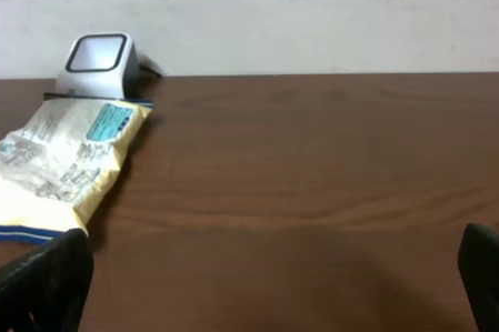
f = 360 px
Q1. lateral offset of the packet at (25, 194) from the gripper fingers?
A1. It's 199 millimeters left.

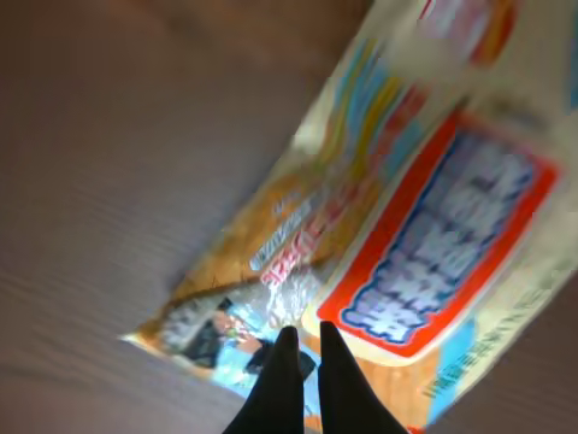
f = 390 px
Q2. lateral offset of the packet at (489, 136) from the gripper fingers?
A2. It's 71 millimeters right.

